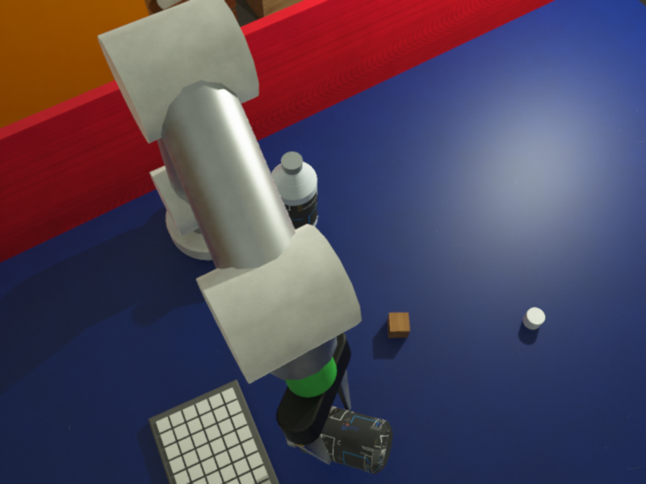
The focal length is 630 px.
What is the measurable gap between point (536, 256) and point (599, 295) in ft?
0.356

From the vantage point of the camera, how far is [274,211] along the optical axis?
542 mm

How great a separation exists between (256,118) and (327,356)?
724 mm

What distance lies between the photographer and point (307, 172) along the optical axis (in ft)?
2.958

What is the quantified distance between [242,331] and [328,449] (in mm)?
298

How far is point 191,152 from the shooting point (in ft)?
1.767

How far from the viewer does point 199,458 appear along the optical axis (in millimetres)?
834

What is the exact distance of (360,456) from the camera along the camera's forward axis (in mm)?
720

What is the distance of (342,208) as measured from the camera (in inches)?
40.45

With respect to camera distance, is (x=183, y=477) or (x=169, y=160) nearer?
(x=169, y=160)

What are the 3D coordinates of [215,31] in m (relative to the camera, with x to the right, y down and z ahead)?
(-0.093, -0.182, 0.542)

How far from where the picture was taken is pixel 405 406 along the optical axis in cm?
88.0

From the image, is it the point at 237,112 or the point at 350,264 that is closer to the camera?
the point at 237,112

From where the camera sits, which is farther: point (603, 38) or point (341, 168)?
point (603, 38)

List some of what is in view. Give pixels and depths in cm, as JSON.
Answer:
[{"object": "cylinder", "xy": [534, 319], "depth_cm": 91.6}, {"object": "cube", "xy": [398, 325], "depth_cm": 90.4}, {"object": "jar", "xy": [356, 440], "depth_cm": 72.4}, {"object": "bottle", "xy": [297, 189], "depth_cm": 89.7}]

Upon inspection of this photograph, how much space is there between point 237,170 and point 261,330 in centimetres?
13.7

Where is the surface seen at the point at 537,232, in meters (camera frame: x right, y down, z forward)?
(0.343, -0.015, 1.007)

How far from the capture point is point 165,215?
98.5 cm
